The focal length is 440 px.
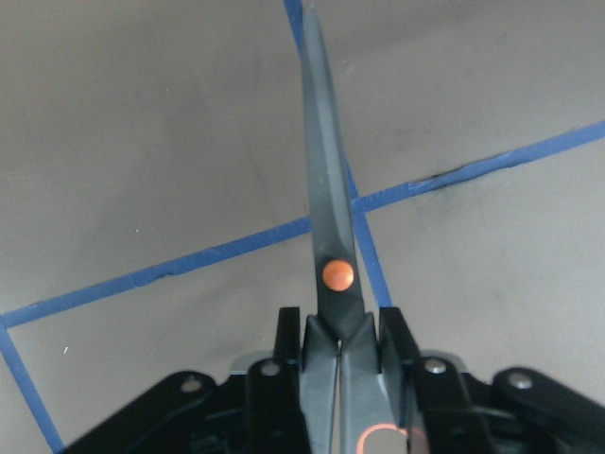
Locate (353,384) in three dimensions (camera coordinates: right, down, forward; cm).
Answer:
(1.4, 5.1, 14.2)

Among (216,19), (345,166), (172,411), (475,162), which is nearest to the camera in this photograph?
(172,411)

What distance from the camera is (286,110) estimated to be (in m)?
0.249

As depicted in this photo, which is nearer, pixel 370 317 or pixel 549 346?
pixel 370 317

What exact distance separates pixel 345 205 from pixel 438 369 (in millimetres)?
56

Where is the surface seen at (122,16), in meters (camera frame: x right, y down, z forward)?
(-0.100, -0.112, 0.235)

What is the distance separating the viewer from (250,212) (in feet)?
0.859

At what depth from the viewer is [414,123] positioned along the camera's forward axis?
253 mm

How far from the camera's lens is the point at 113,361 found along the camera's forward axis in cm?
27.9

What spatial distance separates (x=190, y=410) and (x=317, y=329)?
0.054 m

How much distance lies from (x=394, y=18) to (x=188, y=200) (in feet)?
0.504

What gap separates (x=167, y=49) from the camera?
23.9cm

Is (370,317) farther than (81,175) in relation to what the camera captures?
No

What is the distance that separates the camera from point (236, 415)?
0.101 m

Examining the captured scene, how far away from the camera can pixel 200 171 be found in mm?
255

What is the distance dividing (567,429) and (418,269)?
0.185m

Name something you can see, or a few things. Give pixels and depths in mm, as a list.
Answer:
- blades (326, 218): 140 mm

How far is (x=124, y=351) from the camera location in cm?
27.8
